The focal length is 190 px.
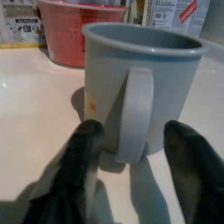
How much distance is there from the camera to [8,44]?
1.025ft

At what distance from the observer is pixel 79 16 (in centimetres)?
23.4

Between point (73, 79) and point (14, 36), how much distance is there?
0.149m

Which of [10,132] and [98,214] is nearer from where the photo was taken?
[98,214]

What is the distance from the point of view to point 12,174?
0.125 metres

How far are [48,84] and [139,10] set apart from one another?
0.199 m

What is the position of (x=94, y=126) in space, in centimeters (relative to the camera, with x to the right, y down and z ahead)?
(-0.9, 0.7, 9.8)

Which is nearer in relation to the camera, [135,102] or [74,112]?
[135,102]

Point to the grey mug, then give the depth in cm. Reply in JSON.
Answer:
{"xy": [140, 88], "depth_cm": 9.5}

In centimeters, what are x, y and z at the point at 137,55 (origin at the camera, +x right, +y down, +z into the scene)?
(1.4, -3.1, 10.3)

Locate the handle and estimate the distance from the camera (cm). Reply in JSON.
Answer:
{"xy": [134, 115], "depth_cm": 8.9}

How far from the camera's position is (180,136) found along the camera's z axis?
0.086 metres

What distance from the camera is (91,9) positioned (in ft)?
0.752

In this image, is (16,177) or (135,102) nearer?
(135,102)

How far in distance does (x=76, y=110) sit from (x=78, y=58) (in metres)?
0.106

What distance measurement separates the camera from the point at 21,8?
0.969 feet

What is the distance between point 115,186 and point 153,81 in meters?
0.072

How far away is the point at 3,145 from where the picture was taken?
0.144 m

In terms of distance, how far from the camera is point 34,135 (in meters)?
0.156
